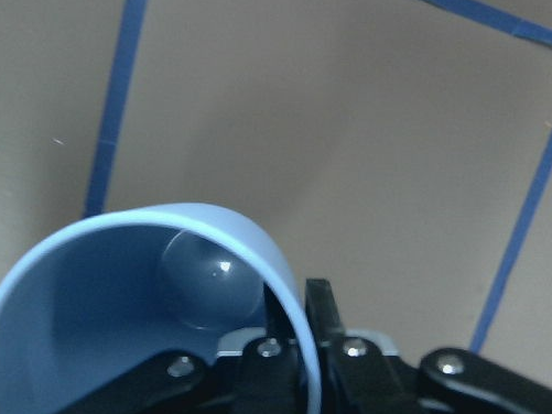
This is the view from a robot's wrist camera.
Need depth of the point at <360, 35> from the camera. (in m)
I'd say 0.250 m.
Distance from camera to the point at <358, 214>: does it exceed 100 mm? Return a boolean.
true
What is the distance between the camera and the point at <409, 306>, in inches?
The point at <409, 306> sits about 12.1 in away.
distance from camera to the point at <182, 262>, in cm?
I'd say 21.7 cm.
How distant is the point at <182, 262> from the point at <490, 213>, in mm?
Around 185 mm, point to point.
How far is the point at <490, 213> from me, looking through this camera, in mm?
The point at <490, 213> sits about 301 mm away.
